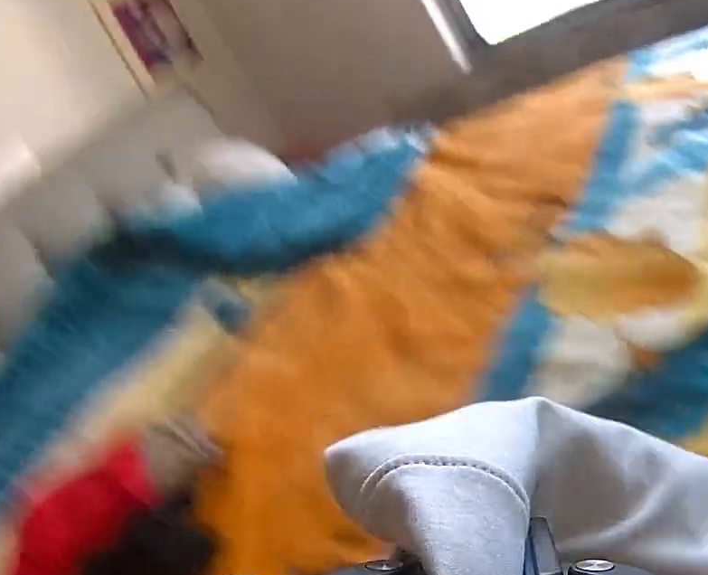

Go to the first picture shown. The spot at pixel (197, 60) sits 243 centimeters from the camera.
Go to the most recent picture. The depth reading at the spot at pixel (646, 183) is 76 centimeters.
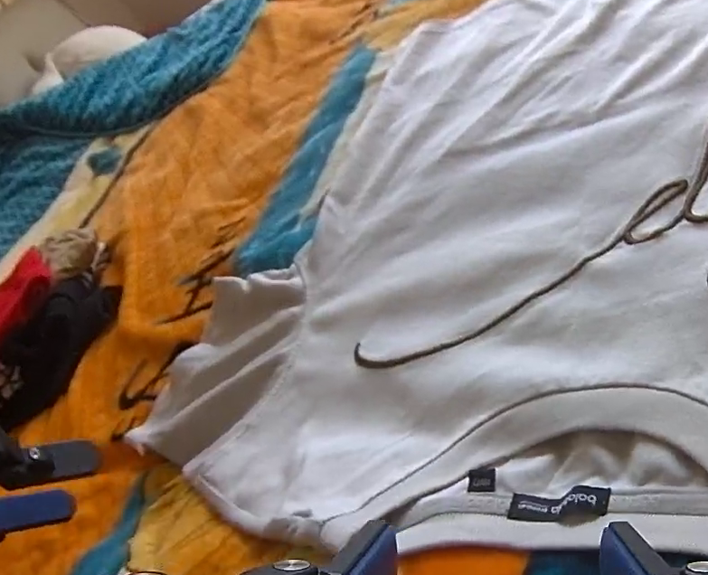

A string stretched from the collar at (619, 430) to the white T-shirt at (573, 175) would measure 18 centimeters.
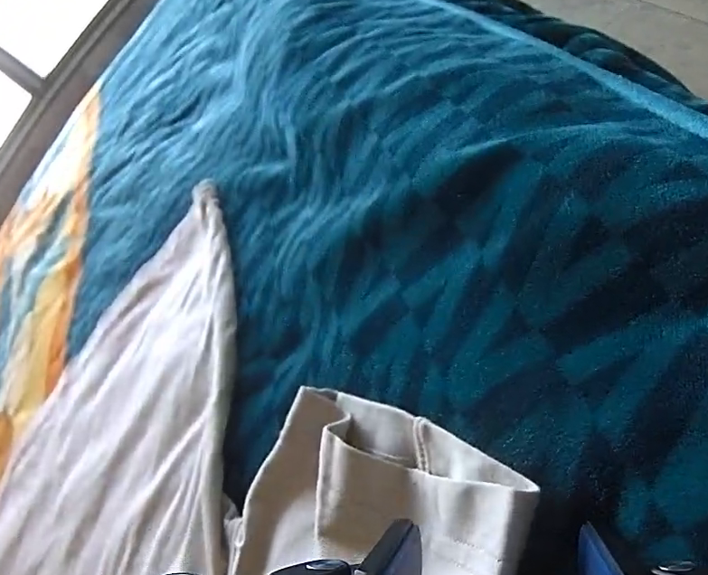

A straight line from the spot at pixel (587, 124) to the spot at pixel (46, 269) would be 85 centimeters long.
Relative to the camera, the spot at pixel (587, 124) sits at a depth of 21 centimeters.
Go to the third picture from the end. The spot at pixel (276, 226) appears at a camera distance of 149 centimeters.
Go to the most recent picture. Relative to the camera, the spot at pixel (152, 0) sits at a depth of 187 centimeters.
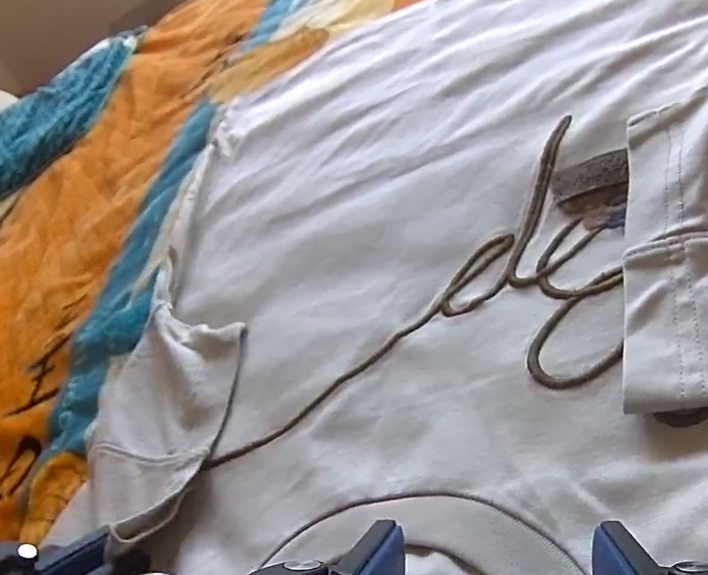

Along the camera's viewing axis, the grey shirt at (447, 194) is 33 centimeters out.
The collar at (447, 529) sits 19 centimeters from the camera.
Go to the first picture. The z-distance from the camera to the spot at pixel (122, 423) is 110 centimeters.
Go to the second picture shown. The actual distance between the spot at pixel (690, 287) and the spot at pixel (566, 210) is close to 10 centimeters.
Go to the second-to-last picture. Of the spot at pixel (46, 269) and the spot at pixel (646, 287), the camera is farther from the spot at pixel (46, 269).
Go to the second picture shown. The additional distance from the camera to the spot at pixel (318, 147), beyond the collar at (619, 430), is 41 centimeters.
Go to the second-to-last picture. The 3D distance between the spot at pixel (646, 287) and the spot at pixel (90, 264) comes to 67 centimeters.
